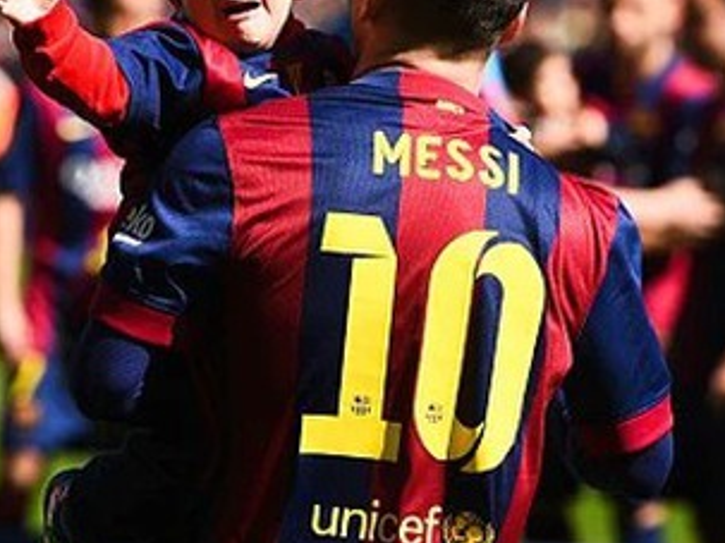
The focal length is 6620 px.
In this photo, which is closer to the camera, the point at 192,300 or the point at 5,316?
the point at 192,300

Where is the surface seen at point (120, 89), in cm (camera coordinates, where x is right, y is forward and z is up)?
(-32, 871, 24)

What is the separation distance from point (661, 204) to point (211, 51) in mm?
7640

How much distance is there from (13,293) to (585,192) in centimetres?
1130

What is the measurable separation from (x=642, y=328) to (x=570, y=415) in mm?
168

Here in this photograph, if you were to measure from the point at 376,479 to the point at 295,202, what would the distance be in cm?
36

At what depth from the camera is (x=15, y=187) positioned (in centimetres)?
2014

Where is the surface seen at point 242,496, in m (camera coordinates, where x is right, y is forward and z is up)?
(-0.15, 8.37, -0.28)

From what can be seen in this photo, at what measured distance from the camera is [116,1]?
18.7 meters

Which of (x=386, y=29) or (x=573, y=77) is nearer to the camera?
(x=386, y=29)

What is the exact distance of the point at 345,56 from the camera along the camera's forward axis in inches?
375

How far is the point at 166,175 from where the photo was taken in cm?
831

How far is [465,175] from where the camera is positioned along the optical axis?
8.41 m

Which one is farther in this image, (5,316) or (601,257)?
(5,316)

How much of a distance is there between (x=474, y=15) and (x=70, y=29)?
1.78 feet

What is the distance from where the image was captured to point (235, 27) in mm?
9251

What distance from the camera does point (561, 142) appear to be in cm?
1742

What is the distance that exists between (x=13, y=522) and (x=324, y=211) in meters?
12.8

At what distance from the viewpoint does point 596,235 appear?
28.2 feet

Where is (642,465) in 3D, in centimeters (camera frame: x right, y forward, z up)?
(37, 877, -26)

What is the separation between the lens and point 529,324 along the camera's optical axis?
843 centimetres
